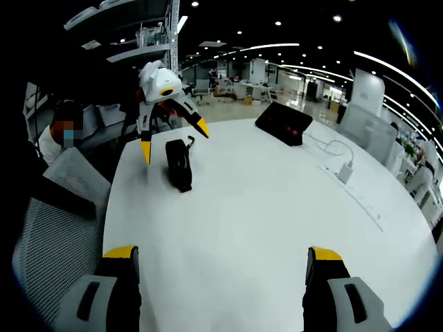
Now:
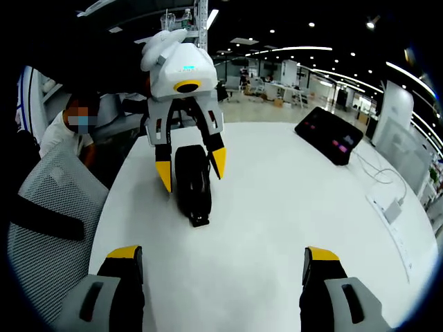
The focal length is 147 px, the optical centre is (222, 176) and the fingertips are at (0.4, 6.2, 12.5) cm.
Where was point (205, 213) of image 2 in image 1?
[188, 184]
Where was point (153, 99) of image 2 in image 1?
[144, 103]
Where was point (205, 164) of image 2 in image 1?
[186, 151]
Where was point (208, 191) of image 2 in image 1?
[189, 168]
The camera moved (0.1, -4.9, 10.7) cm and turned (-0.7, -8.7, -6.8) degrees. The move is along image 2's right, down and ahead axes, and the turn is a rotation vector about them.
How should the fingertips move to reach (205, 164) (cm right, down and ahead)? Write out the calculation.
Same point in image 1: (186, 151)
Lens distortion: too large to triangulate
Estimated depth ≈ 20.0 cm
Right of the camera = (x − centre x) × depth / focal length = (205 − 222) × 20.0 / 147 = -2.3 cm
Down from the camera = (y − centre y) × depth / focal length = (164 − 176) × 20.0 / 147 = -1.6 cm
From the fingertips = (right, down, depth) − fingertips = (-2.3, -1.6, 20.0) − (0.4, 6.2, 12.5) = (-2.7, -7.8, 7.5) cm
Would the fingertips close on that exact spot? no
